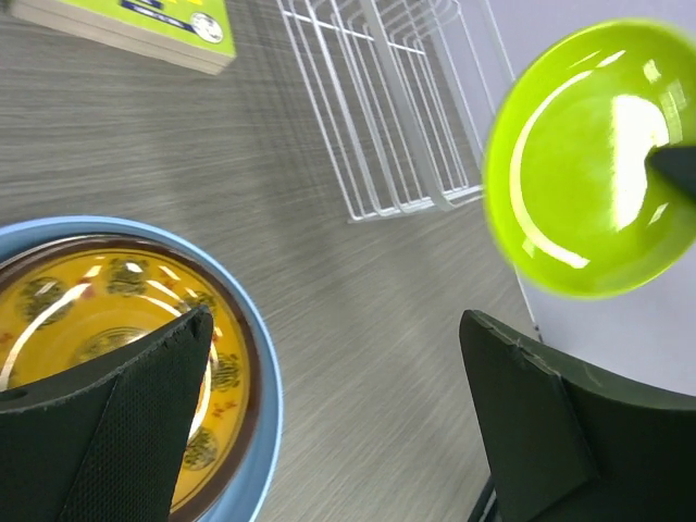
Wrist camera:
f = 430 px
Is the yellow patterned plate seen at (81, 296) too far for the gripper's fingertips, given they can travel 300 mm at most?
No.
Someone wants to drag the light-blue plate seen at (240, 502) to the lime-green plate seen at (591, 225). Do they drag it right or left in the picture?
right
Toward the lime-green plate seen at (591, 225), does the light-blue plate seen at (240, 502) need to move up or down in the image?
up
